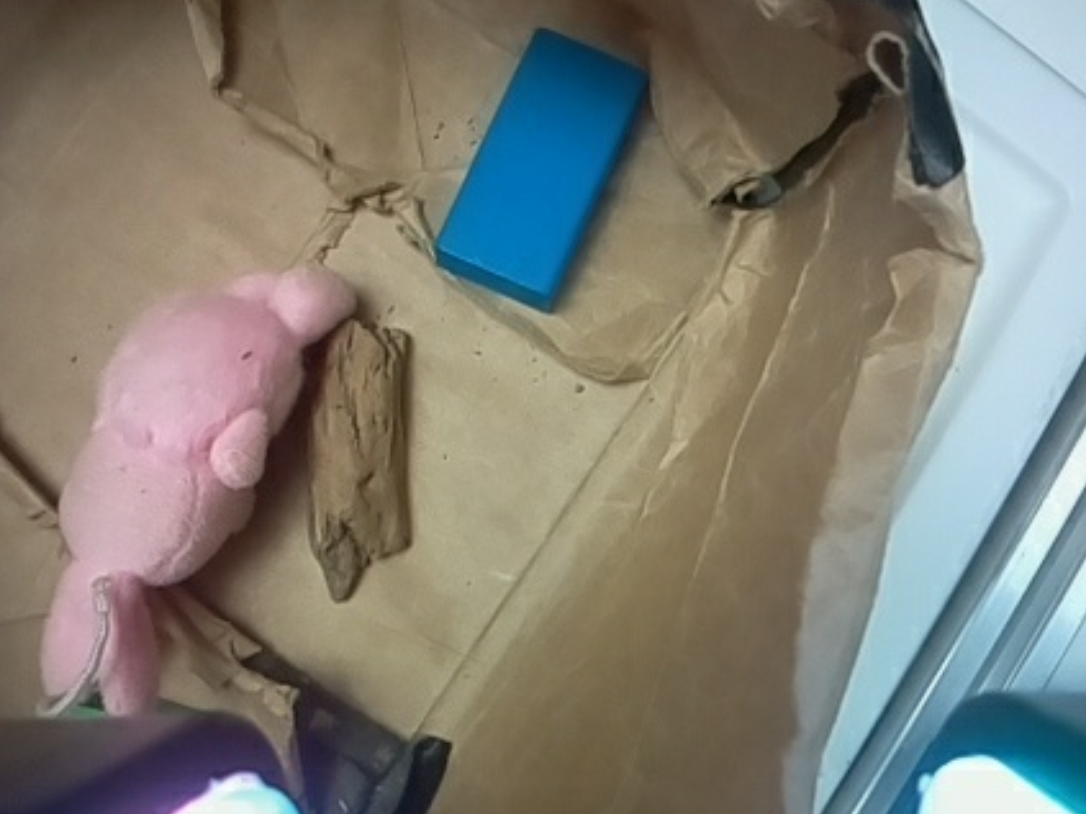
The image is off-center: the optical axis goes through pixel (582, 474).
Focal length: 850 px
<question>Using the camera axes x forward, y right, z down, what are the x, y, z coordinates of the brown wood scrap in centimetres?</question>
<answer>(19.5, -5.1, -0.4)</answer>
